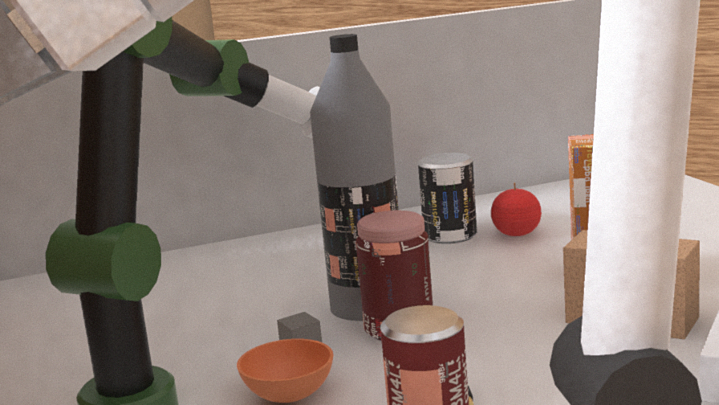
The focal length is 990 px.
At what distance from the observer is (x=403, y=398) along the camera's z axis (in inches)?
30.35

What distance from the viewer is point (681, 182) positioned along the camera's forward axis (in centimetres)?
58.8

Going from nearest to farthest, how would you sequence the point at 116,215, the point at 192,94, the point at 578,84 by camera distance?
1. the point at 116,215
2. the point at 192,94
3. the point at 578,84

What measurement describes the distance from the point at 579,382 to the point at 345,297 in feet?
1.66

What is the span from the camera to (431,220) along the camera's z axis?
1327mm

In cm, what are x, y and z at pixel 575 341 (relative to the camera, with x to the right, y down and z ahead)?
(14.1, 9.0, 64.3)

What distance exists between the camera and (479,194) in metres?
1.54

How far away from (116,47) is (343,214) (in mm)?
548

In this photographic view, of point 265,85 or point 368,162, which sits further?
point 265,85

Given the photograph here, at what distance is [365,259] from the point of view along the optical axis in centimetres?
102.0

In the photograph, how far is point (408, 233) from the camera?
3.301ft

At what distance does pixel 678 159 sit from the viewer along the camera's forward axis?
57.8 centimetres

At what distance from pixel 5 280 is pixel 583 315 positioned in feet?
3.14

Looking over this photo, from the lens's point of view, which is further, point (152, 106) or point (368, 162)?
point (152, 106)

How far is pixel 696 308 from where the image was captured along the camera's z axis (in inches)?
39.93

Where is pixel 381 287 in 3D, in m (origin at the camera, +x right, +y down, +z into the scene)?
(0.023, 0.087, 1.018)

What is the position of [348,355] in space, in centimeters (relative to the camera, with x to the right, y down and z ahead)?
(-1.1, 15.8, 101.7)

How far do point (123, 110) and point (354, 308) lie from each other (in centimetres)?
36.8

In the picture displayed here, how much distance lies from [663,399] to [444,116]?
927 mm

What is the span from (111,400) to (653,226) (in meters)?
0.53

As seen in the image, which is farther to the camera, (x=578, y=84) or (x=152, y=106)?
(x=578, y=84)

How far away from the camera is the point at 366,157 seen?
105.2 centimetres

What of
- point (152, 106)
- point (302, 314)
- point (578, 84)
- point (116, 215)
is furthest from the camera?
point (578, 84)
